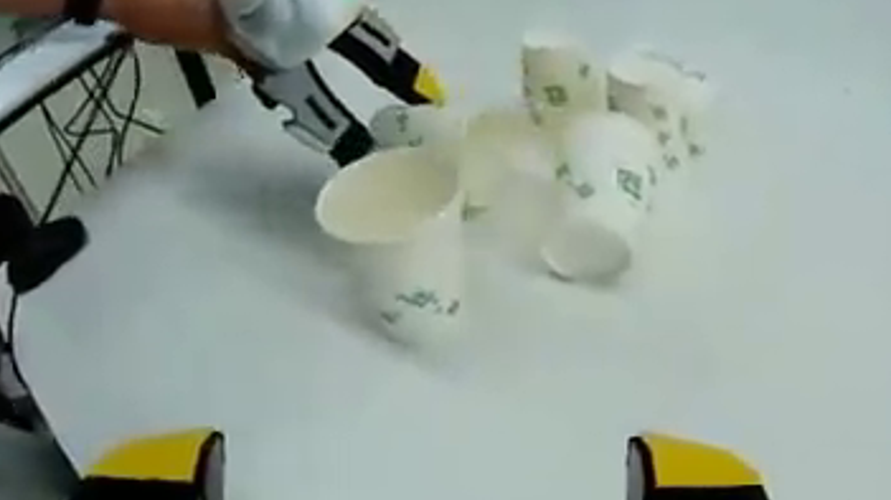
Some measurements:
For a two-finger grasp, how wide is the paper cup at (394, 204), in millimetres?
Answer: Roughly 56 millimetres.
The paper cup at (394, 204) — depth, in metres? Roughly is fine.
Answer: It's about 0.28 metres away.
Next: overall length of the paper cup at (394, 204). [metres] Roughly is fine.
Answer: Approximately 0.10 metres.
